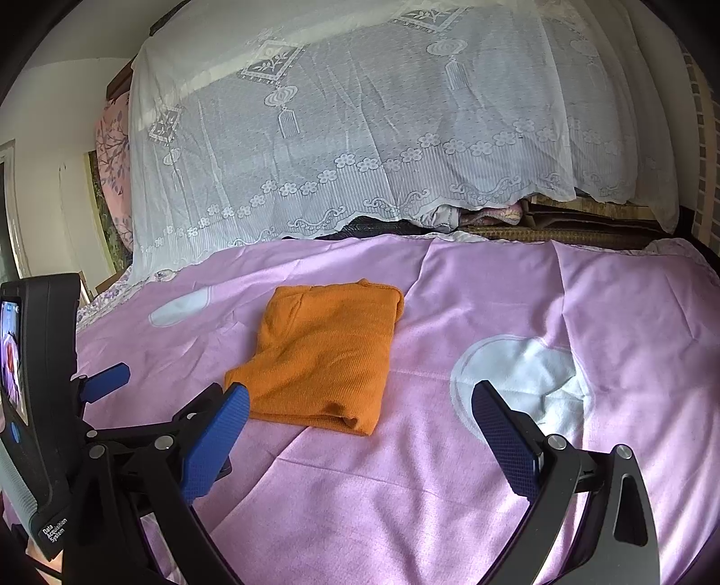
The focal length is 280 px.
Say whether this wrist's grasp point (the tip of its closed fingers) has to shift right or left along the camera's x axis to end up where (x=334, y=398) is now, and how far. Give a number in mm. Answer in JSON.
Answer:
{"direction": "left", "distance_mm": 23}

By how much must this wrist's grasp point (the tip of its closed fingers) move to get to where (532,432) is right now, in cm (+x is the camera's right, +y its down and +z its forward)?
(5.4, 0.5, -5.8)

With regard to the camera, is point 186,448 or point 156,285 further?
point 156,285

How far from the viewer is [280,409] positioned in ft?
0.69

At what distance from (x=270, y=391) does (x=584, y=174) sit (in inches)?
28.84

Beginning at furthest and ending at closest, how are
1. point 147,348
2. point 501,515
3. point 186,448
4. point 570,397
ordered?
point 147,348 → point 570,397 → point 501,515 → point 186,448

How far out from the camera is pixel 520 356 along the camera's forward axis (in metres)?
0.27

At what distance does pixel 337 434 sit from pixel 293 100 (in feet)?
2.51

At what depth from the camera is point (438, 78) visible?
0.47 m

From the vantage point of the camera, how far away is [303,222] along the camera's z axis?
743 millimetres

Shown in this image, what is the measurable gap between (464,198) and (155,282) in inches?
34.87

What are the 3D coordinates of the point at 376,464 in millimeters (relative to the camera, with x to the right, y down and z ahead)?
(11, 122, 190)

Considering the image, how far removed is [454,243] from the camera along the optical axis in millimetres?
513

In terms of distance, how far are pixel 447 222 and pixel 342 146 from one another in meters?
0.33

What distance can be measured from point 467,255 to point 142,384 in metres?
0.56

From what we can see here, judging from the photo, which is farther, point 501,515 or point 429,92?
point 429,92

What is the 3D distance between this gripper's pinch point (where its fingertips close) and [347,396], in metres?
0.08

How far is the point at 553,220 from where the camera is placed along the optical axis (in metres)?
0.53

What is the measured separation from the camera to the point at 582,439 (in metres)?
0.15

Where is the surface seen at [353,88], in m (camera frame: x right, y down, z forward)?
(-0.023, -0.544, 0.539)

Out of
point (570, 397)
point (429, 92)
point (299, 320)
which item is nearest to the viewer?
point (570, 397)

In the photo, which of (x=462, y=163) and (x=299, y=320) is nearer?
(x=299, y=320)

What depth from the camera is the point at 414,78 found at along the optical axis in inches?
19.08

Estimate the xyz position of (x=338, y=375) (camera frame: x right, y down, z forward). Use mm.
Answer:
(-20, 58, 225)

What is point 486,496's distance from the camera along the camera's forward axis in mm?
146

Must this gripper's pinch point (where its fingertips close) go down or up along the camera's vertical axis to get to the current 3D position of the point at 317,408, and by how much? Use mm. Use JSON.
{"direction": "down", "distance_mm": 46}

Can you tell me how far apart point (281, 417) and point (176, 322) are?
1.132ft
